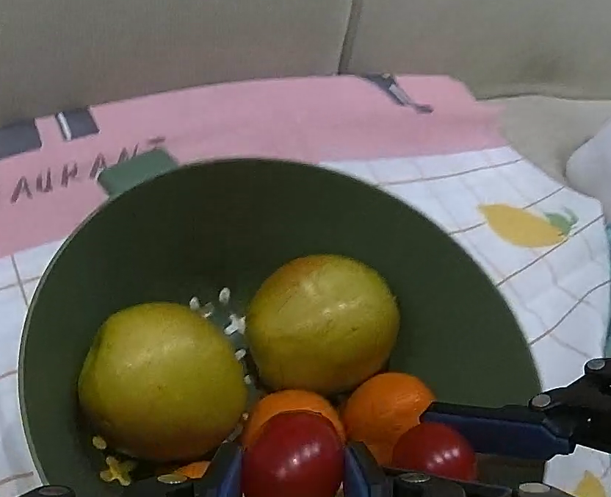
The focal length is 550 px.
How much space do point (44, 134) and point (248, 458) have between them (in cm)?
28.6

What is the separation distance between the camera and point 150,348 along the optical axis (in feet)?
0.613

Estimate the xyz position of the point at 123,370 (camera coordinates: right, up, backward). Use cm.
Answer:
(-6.4, -4.2, -18.1)

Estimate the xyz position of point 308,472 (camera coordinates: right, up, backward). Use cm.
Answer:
(0.1, -5.5, -12.8)

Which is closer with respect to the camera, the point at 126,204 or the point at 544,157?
the point at 126,204

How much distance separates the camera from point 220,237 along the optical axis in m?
0.250

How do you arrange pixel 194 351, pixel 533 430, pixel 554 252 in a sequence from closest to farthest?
pixel 533 430, pixel 194 351, pixel 554 252

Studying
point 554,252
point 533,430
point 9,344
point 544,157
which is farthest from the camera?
point 544,157

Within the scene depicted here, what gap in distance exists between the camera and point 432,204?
1.294ft

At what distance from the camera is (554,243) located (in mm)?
389

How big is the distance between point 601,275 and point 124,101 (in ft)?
1.231

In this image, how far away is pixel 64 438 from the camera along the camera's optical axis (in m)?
0.166

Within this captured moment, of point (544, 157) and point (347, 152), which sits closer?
point (347, 152)

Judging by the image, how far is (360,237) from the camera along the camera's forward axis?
0.260m

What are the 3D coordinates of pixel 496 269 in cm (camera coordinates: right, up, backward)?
(13.5, -1.2, -37.1)

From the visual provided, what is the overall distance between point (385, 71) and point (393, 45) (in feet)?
0.088

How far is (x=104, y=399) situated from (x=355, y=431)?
0.109 metres

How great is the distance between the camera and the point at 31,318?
159 millimetres

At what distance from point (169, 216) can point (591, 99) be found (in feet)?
2.316

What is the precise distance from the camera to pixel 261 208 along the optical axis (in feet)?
0.820

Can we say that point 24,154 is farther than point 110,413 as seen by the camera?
Yes

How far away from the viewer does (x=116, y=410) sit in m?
0.179

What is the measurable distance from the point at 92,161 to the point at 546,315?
31.5 cm
